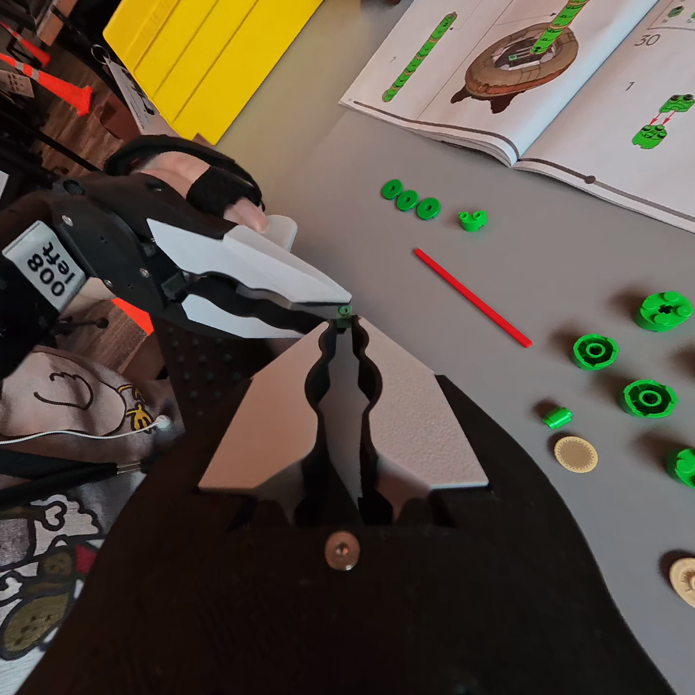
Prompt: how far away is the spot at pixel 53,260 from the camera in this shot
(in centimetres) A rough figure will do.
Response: Depth: 16 centimetres.

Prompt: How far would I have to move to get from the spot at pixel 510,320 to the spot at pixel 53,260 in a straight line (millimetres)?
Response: 254 millimetres or so.

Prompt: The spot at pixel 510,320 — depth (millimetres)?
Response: 167 millimetres or so.

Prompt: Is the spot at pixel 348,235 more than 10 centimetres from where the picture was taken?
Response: Yes

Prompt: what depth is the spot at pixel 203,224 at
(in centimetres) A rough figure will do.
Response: Looks like 13 centimetres.

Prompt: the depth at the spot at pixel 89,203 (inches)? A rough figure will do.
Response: 5 inches, roughly.

